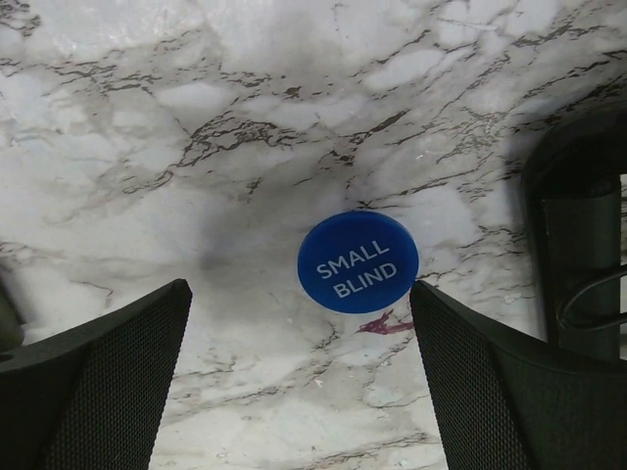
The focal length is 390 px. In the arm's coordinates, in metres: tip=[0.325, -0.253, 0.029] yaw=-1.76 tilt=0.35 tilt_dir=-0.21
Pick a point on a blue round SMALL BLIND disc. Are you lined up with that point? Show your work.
Blue round SMALL BLIND disc: pixel (358, 257)
Spot straight below the gripper: (300, 274)
Gap right in the picture ~ 0.024 m
Gap up in the picture ~ 0.009 m
Picture right, in the arm's axes = (cos(yaw), sin(yaw)) = (cos(-1.76), sin(-1.76)) = (-0.188, -0.982)
Picture up, in the arm's axes = (-sin(yaw), cos(yaw)) = (0.982, -0.188)
Move = gap right * picture right + gap up * picture up = 0.024 * (-0.188, -0.982) + 0.009 * (0.982, -0.188) = (0.004, -0.025) m
Target = tip + move = (0.325, -0.253) + (0.004, -0.025) = (0.329, -0.278) m
Length of the move = sqrt(0.004**2 + (-0.025)**2) = 0.025 m
Lined up (within 0.02 m)? 0.025 >= 0.02, so no
